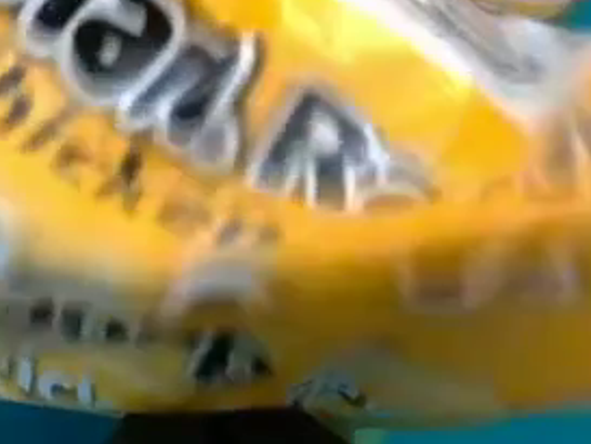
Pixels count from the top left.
Checking: how far is the point at x=111, y=317 from my camera right now? (Unit: centimeters) A rough figure will do. Say it as you would aloud.
six centimetres
How far from the camera would you say the point at x=330, y=280 is? (Unit: centimeters) A rough figure will do. Say it as you would aloud.
seven centimetres
Give the depth of the point at x=22, y=217 relative to the camera. (Unit: centimeters) A rough figure will do. Say it as you would aloud.
six centimetres
The point at x=356, y=226 is how far from the camera? (Unit: centimeters) A rough figure will do. Say it as you would aloud.
seven centimetres
Camera distance of the point at x=14, y=224? (Unit: centimeters) A rough figure will do. Say it as you would aloud.
six centimetres
camera to the point at x=124, y=40 distance pls
(Unit: centimeters) A rough figure will do. Say it as you would aloud.
six centimetres
Estimate the distance from the camera to the point at x=68, y=141. (Unit: centimeters) A rough figure will do. Say it as you would aloud.
six centimetres
Taking depth into account, what's the distance between the point at x=124, y=40 and the point at x=68, y=141? (Unit: centimeters) A rough figure will do. Say it as you would aloud.
one centimetre
